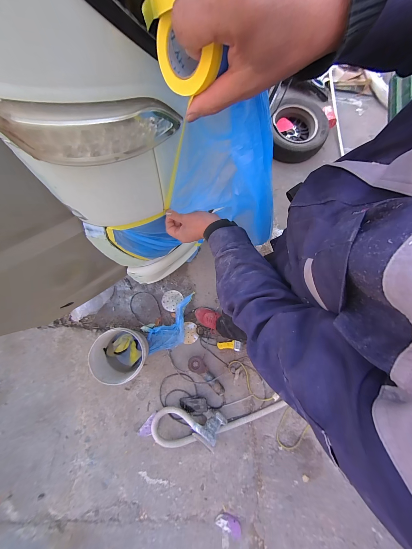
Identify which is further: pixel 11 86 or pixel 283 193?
pixel 283 193

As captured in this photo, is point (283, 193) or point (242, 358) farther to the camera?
point (283, 193)

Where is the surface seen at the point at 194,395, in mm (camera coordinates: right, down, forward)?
(-68, 713, 1198)

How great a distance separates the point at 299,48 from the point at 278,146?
161.2 cm

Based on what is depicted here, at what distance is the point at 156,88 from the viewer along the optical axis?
255 mm

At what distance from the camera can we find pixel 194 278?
1413mm

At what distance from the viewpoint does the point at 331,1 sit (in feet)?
0.487

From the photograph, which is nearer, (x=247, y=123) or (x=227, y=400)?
(x=247, y=123)

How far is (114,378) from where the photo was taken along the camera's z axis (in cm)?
101.3

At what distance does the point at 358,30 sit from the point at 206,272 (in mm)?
1288

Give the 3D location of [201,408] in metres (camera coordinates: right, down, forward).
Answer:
(-0.027, 0.759, 1.153)

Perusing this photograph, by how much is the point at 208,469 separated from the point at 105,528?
1.913ft

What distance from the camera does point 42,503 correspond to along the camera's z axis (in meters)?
1.034

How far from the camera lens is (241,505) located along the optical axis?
44.49 inches

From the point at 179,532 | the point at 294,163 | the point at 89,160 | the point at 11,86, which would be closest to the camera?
the point at 11,86

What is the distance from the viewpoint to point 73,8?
0.166 metres

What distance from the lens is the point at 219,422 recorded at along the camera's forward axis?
3.734ft

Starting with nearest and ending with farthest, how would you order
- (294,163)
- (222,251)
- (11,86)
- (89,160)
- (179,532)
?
(11,86), (89,160), (222,251), (179,532), (294,163)

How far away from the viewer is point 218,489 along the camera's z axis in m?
1.104

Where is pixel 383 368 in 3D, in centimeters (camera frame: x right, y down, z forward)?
(11.0, 5.8, 12.6)

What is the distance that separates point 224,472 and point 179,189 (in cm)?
149.8

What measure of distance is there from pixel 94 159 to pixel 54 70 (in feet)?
0.275

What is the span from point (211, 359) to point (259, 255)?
3.413ft
